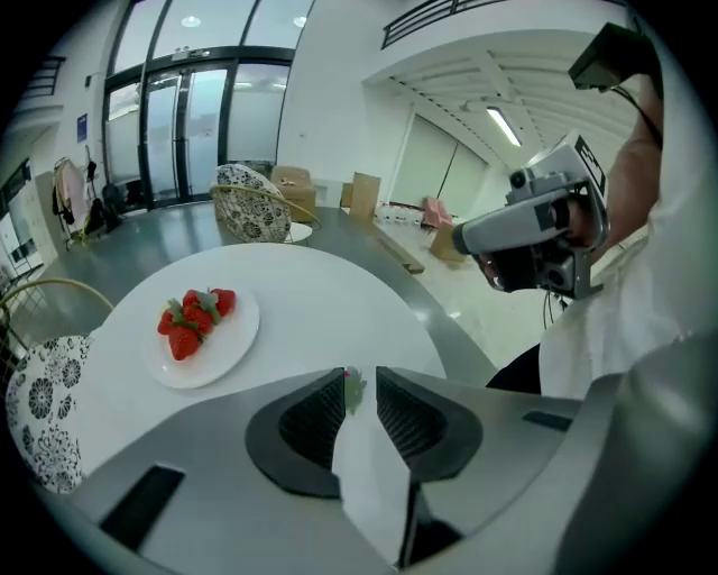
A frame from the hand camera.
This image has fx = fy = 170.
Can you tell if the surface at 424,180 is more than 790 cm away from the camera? no
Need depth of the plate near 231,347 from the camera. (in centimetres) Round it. 15 cm
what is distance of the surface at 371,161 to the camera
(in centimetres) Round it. 291 cm
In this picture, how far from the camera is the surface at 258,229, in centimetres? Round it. 63 cm
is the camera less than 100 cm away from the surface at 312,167 no
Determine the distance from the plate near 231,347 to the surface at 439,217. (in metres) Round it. 4.91 m
